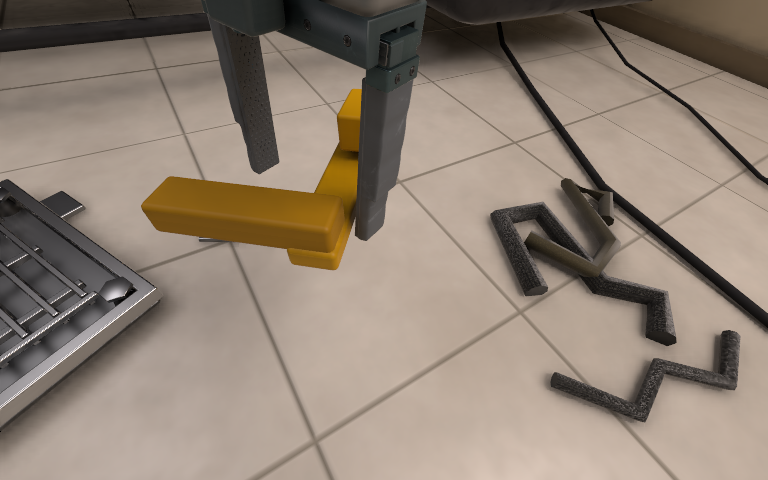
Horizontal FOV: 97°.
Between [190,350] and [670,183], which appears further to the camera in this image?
[670,183]

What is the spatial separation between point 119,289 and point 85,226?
194 millimetres

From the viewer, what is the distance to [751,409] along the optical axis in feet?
1.418

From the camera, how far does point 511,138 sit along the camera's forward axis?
0.798 m

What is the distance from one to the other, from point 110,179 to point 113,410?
412 mm

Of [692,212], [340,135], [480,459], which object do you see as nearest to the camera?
[340,135]

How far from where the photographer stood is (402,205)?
2.030ft

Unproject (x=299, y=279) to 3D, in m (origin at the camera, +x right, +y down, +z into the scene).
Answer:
(-0.123, 0.058, 0.499)

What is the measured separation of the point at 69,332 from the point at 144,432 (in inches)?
6.43

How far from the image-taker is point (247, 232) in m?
0.222

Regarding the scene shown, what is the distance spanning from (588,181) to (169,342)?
79.2 centimetres

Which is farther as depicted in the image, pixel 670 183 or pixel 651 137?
pixel 651 137

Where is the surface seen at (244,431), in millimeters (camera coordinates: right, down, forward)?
(-150, 206, 369)

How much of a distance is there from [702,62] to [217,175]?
1675 mm

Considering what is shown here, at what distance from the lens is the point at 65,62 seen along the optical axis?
2.776 feet

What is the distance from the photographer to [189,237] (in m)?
0.531

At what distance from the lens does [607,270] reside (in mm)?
561

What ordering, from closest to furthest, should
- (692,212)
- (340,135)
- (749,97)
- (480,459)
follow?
(340,135), (480,459), (692,212), (749,97)

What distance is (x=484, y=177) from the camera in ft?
2.274

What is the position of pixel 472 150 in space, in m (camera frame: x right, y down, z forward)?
(0.194, -0.197, 0.752)

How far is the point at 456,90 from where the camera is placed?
932mm

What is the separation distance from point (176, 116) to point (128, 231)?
333mm
